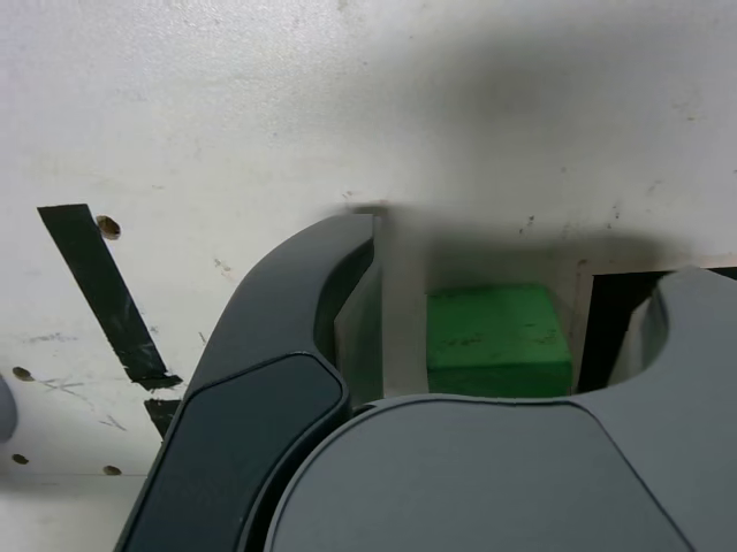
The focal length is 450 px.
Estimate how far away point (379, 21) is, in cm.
11.4
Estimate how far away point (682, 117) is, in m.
0.117
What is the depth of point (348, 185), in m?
0.135
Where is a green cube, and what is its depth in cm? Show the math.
Location: (495, 338)
Opposite edges: (427, 341), (564, 341)
Apparent size = 564 - 427 = 137 px
True size ≈ 3.7 cm
Distance = focal length × true size / apparent size = 450 × 3.7 / 137 = 12.2 cm
